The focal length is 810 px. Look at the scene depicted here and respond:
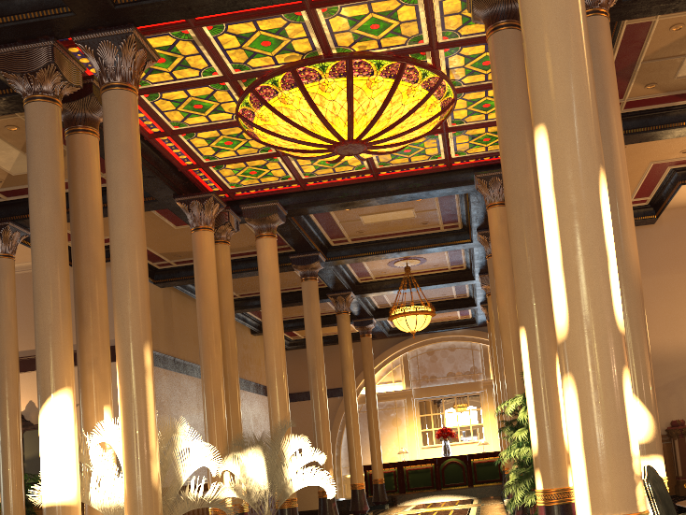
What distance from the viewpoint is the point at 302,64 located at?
1011 cm

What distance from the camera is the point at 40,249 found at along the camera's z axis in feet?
27.7

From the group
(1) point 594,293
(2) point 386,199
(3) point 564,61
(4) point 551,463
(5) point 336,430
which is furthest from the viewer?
(5) point 336,430

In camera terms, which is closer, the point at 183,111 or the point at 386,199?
the point at 183,111

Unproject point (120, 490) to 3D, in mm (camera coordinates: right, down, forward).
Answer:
(-2297, 2430, 8440)

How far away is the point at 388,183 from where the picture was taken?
1432 cm

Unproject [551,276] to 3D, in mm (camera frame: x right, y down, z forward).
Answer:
(1091, 94, 4196)

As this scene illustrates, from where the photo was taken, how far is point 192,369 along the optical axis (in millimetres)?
20323

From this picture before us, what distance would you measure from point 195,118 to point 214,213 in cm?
241

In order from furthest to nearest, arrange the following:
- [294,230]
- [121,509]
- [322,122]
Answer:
[294,230] → [322,122] → [121,509]

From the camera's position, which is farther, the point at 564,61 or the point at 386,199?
the point at 386,199

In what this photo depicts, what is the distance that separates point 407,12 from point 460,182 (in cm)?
513

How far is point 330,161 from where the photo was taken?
1223 cm

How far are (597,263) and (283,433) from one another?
9.59 meters

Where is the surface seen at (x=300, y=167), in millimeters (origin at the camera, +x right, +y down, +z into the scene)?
(-680, -1409, 13519)

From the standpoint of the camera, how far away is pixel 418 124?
11.3 meters

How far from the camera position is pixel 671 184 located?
15.6m

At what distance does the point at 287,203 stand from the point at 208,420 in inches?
162

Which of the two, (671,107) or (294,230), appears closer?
(671,107)

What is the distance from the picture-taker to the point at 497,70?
8105mm

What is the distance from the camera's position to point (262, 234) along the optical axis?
14.1 metres

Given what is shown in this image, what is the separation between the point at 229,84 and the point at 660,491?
739 cm

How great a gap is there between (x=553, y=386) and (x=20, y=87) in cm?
621
